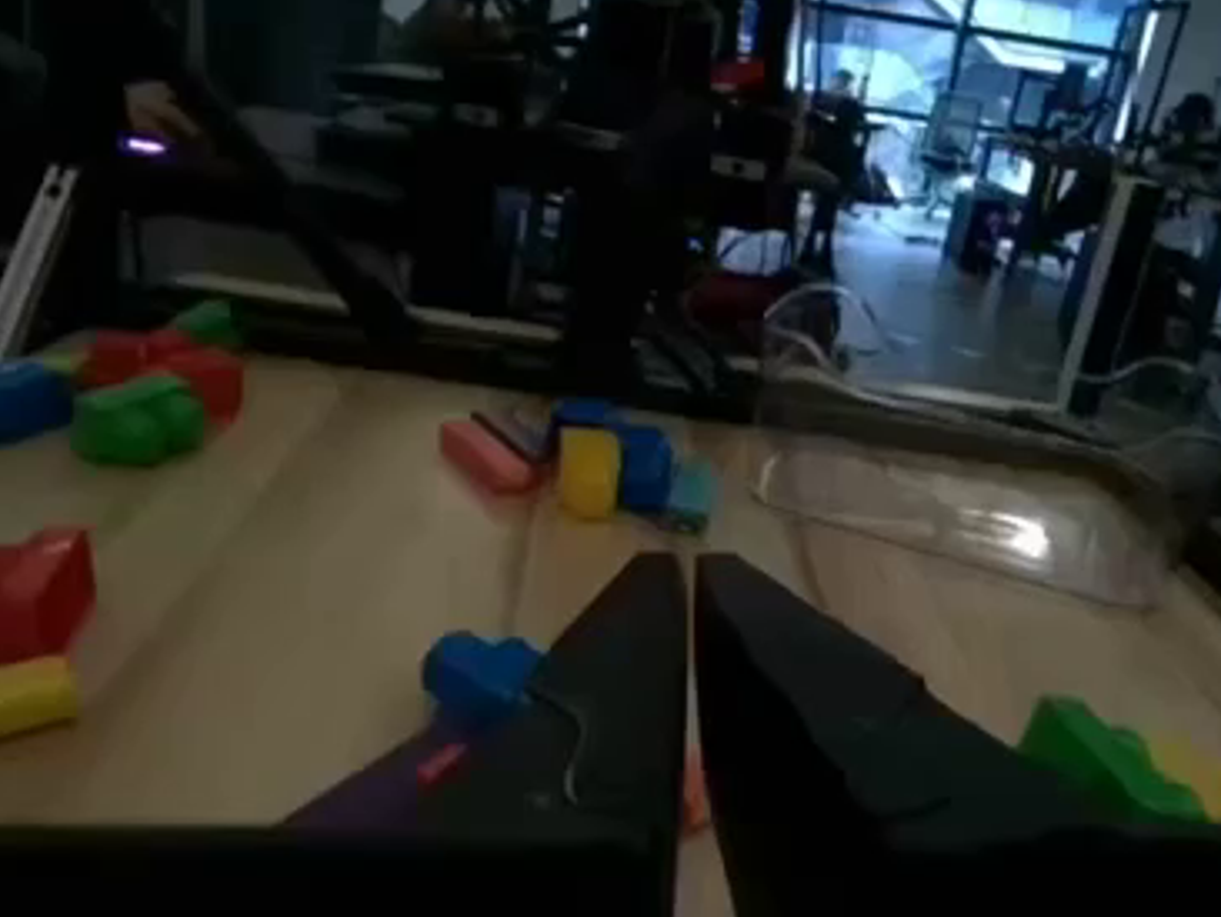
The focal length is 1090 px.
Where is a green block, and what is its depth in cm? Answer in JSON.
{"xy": [145, 415], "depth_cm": 55.6}
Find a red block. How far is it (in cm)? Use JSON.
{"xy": [498, 471], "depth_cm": 59.4}
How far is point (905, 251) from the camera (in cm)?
506.7
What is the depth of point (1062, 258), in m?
4.833
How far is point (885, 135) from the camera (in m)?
5.096
